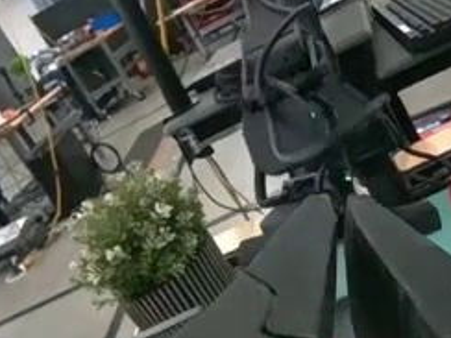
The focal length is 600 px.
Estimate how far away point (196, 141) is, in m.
1.25
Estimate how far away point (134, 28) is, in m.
1.21
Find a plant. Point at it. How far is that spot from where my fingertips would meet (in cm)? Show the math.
Where the fingertips would meet: pixel (340, 221), depth ≈ 11.0 cm
Plant: pixel (137, 231), depth ≈ 66.0 cm
Ahead = object depth - fingertip depth = 66.0 - 11.0 = 55.0 cm
Right of the fingertips ≈ -17.2 cm
Down from the fingertips ≈ 10.8 cm
Distance = sqrt(ahead^2 + right^2 + down^2) = sqrt(55.0^2 + (-17.2)^2 + 10.8^2) = 58.6 cm
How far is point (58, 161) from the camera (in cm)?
463.0
